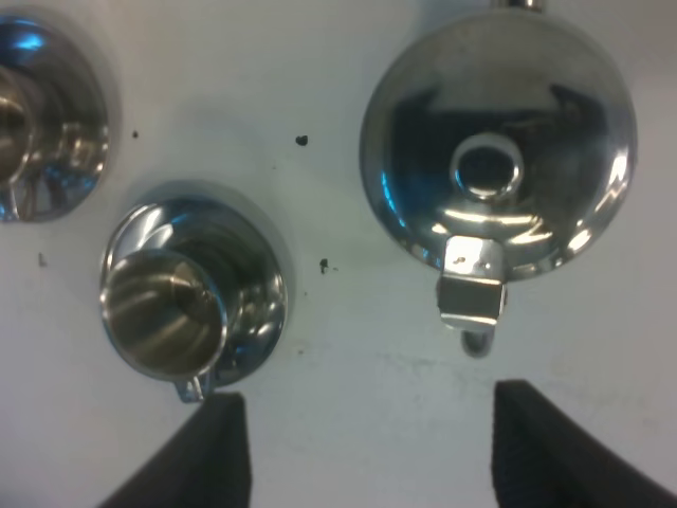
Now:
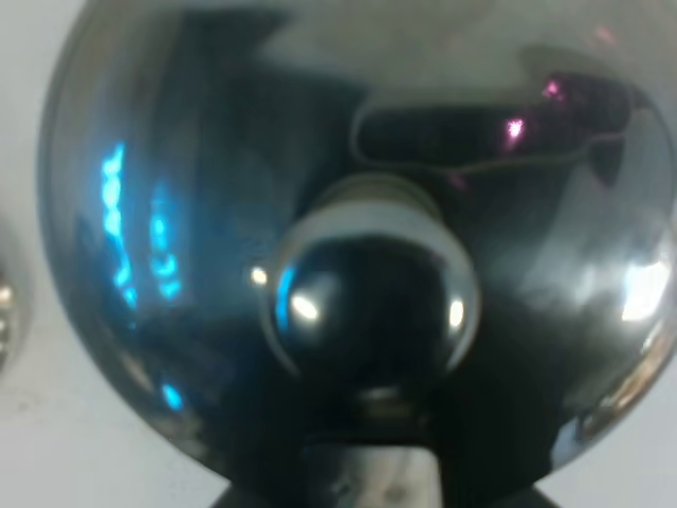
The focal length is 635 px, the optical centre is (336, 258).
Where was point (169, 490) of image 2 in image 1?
[415, 412]
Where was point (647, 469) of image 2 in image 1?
out of view
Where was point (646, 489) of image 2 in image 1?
out of view
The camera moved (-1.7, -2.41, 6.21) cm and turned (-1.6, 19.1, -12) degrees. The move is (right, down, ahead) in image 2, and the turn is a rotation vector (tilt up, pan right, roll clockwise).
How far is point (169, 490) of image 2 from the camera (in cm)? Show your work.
Same point in image 1: (415, 412)
Lens distortion: small
With the camera's turn undone = (415, 412) rotated by (1.6, -19.1, 12) degrees = (170, 387)
Shift in y = 387 − 490 = -103 px
Pixels from centre = 387 − 258 = 129 px
Depth = (focal length × move down − pixels from centre × move ahead) ÷ shift = (635 × (-2.41) − 129 × 6.21) ÷ (-103) = (-1530.35 − 801.09) ÷ (-103) = -2331.44 ÷ (-103) = 22.6 cm
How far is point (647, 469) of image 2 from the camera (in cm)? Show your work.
Same point in image 1: out of view, so can't triangulate
Depth ≈ 23.3 cm
